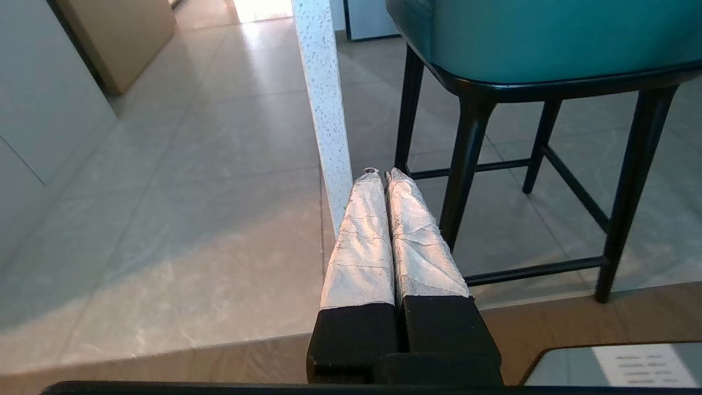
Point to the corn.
I can't see the corn here.
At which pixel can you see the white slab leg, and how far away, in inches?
column 327, row 109, 17.3 inches
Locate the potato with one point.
I can't tell, because I don't see any potato.
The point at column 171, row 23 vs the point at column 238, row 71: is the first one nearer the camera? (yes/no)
No
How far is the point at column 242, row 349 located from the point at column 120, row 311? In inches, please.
roughly 14.0 inches
